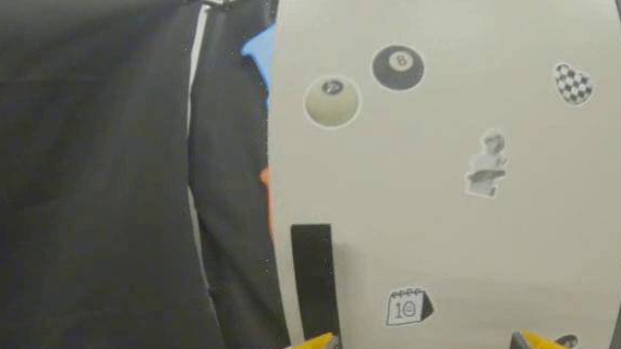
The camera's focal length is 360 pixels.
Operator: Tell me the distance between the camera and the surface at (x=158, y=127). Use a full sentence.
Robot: In camera coordinates, the surface at (x=158, y=127) has a depth of 1078 mm.
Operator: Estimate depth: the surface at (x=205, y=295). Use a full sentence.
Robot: Measured from the camera, the surface at (x=205, y=295) is 1061 mm away.
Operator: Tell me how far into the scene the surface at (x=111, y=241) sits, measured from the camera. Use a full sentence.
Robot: From the lens, the surface at (x=111, y=241) is about 926 mm away.
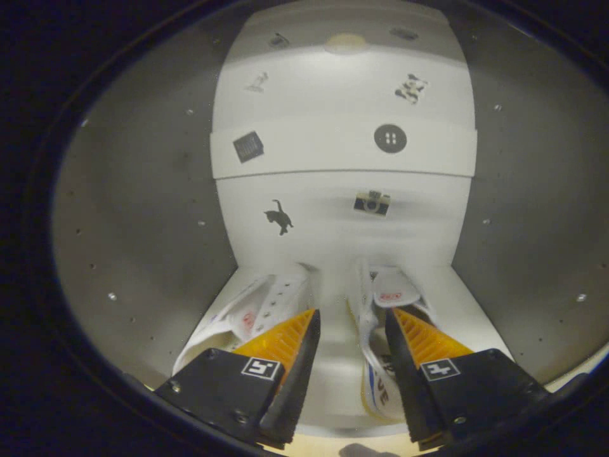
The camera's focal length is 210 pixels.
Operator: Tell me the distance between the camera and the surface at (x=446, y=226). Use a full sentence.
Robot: In camera coordinates, the surface at (x=446, y=226) has a depth of 239 mm.
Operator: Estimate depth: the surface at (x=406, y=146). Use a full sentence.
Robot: Measured from the camera, the surface at (x=406, y=146) is 206 mm away.
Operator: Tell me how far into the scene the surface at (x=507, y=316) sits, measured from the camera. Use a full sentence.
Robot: From the lens, the surface at (x=507, y=316) is about 118 mm away.
